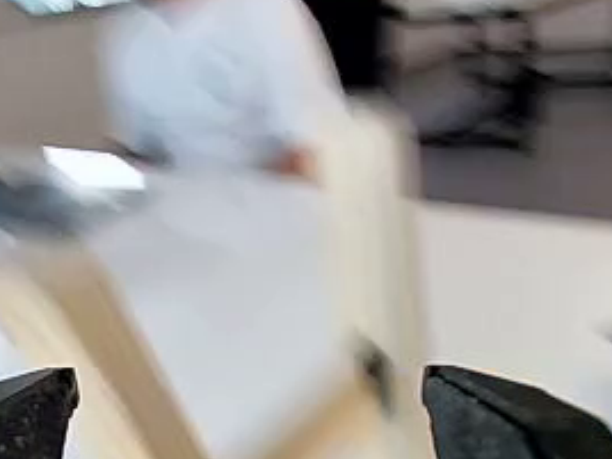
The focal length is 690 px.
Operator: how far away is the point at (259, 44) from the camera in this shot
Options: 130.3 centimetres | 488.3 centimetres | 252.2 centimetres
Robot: 130.3 centimetres
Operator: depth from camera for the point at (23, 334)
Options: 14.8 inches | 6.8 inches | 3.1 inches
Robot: 6.8 inches
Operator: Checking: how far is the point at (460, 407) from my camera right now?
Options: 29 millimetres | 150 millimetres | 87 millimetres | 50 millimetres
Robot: 87 millimetres
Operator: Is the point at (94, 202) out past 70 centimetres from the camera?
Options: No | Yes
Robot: Yes
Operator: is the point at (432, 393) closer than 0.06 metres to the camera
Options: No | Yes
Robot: No
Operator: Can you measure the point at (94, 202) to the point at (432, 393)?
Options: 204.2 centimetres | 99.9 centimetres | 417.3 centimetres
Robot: 99.9 centimetres
